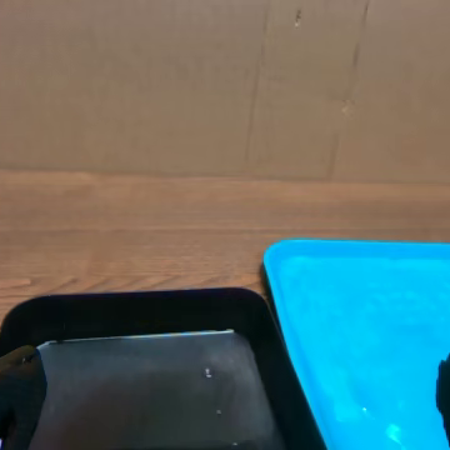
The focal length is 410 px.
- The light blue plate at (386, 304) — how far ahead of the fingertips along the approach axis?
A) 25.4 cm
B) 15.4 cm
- A
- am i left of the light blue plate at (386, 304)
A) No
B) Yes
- B
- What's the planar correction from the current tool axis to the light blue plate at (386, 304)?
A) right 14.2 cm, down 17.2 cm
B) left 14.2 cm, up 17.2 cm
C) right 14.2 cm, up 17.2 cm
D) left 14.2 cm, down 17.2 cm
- A
